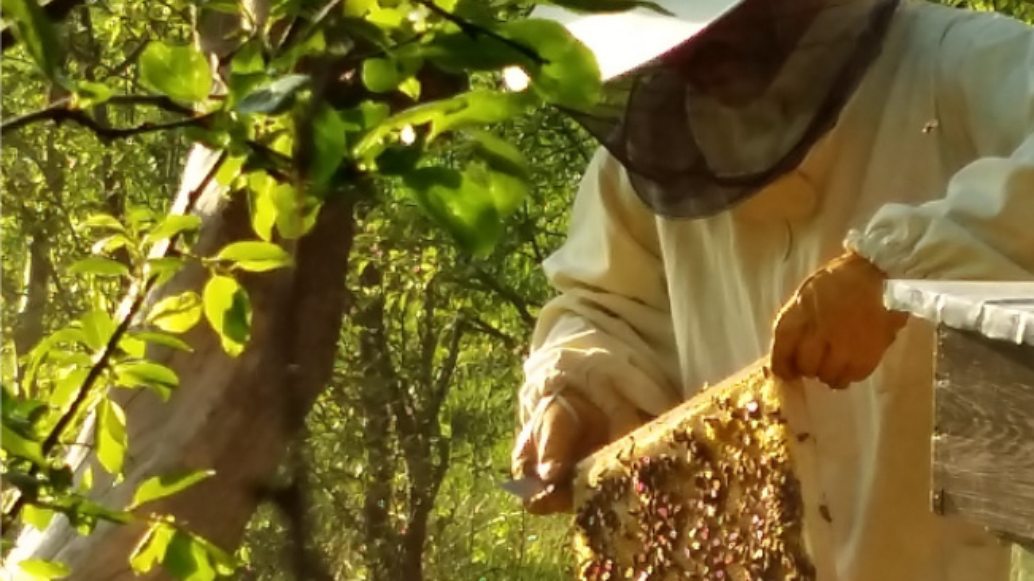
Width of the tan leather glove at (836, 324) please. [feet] 0.3 ft
